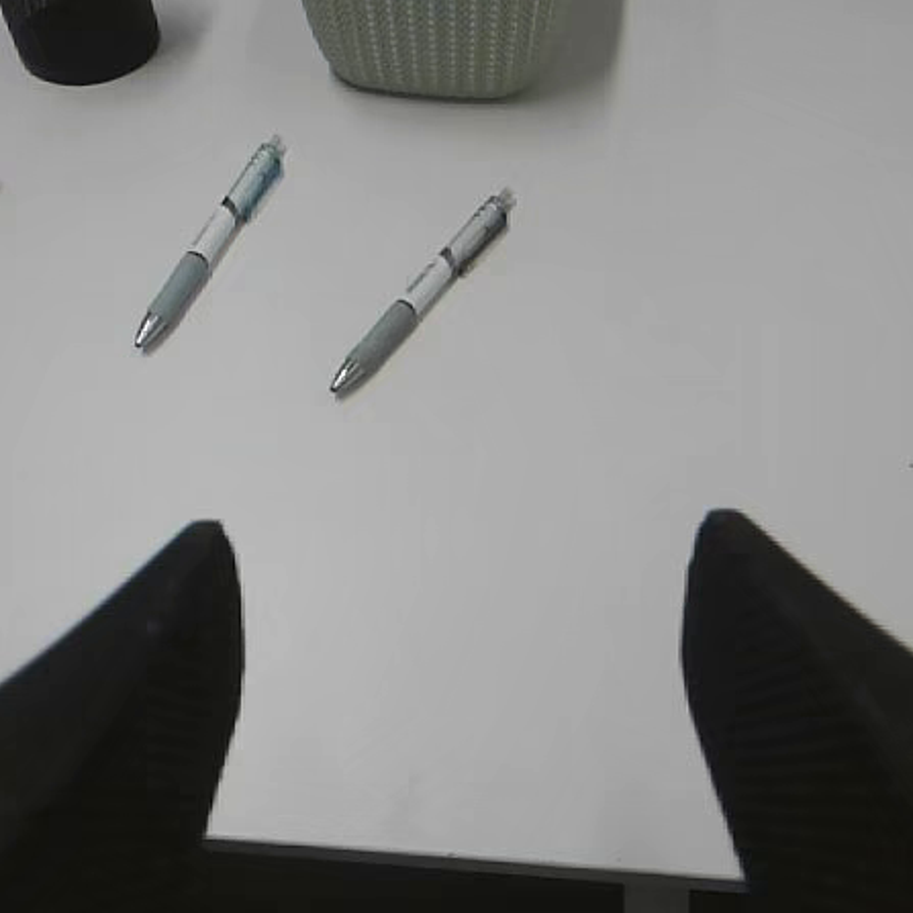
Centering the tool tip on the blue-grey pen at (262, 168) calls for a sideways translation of 10 centimeters left.
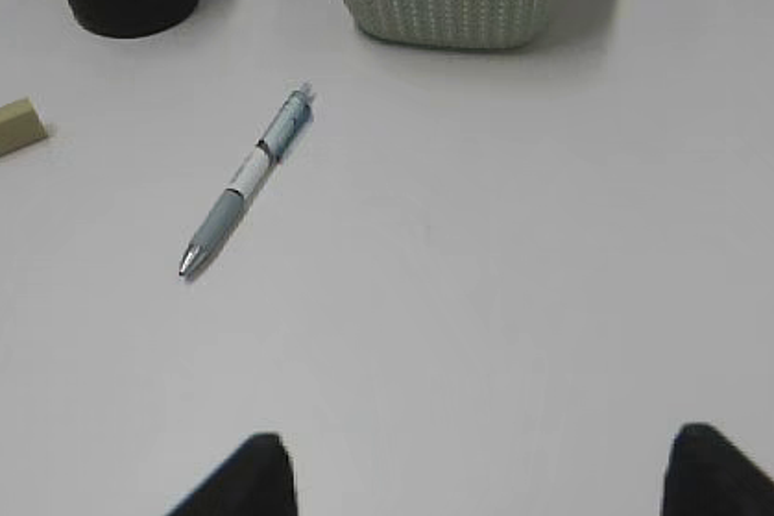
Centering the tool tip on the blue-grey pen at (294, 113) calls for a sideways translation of 10 centimeters left.
